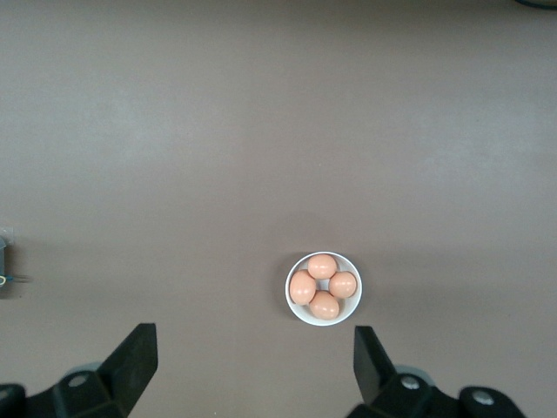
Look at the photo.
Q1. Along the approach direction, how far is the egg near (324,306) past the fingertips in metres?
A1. approximately 0.331 metres

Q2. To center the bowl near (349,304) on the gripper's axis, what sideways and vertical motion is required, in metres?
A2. 0.123 metres right and 0.130 metres down

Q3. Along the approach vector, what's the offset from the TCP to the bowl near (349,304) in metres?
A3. approximately 0.352 metres

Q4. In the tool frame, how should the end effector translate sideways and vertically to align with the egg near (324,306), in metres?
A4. 0.080 metres right and 0.125 metres down

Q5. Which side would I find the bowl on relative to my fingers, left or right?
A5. right

